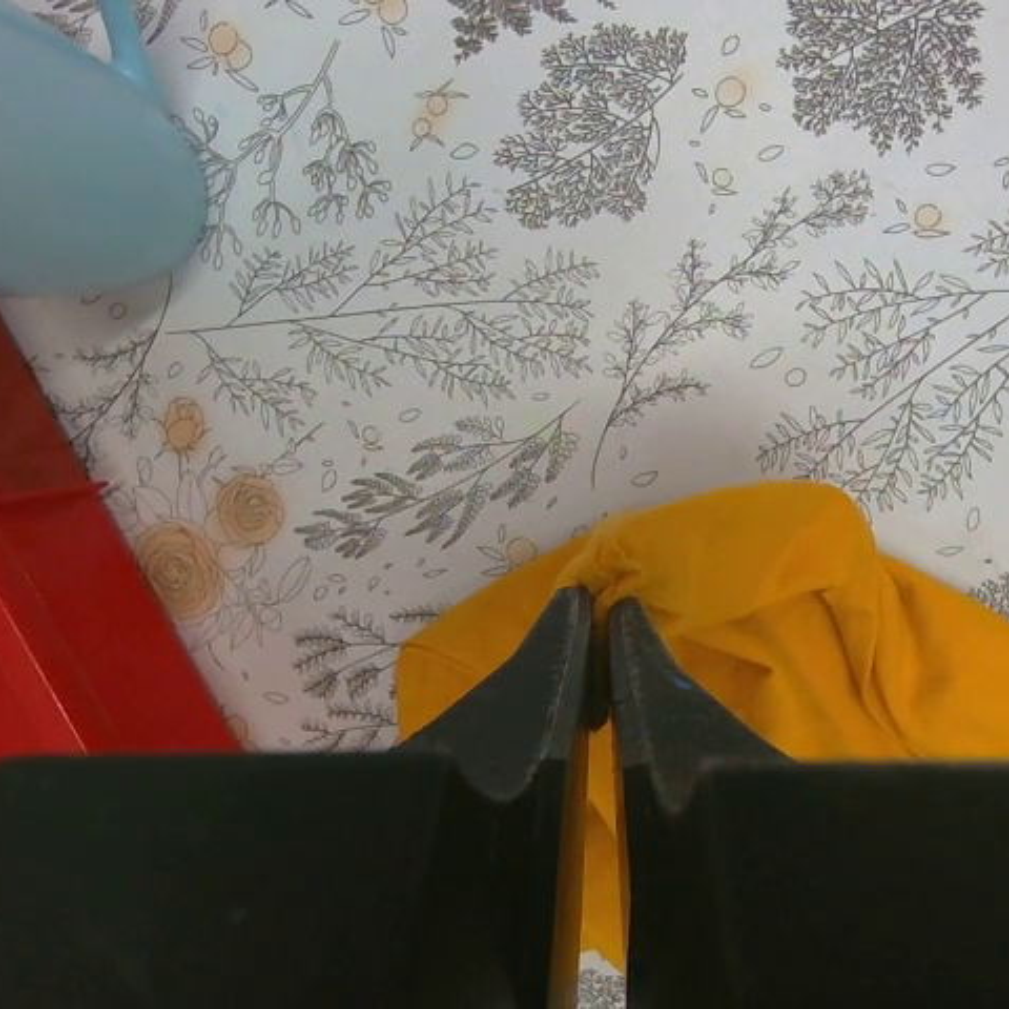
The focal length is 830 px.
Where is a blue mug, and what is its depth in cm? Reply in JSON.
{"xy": [74, 177], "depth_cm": 22.2}
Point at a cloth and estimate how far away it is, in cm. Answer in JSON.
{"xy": [846, 656], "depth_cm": 26.0}
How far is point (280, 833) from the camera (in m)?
0.032
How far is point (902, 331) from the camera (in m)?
0.258
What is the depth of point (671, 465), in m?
0.276
